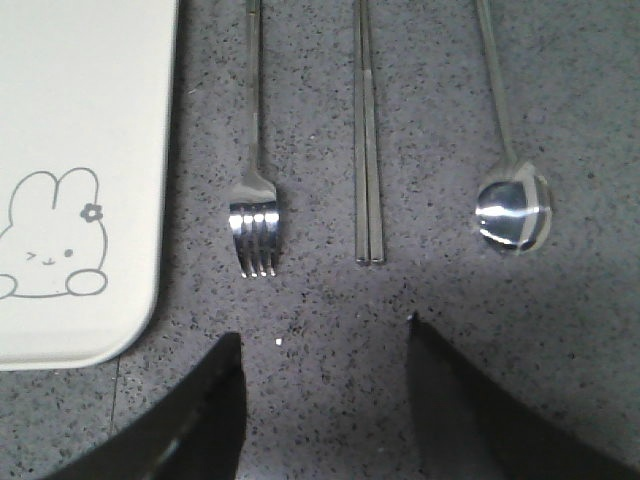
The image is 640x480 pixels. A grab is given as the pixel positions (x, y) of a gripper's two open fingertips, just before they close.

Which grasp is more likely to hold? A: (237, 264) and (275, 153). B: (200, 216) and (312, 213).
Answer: B

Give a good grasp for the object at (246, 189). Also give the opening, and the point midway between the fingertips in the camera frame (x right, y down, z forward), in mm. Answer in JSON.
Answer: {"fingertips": [[212, 206], [300, 198]], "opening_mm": 46, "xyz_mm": [-32, -14, 256]}

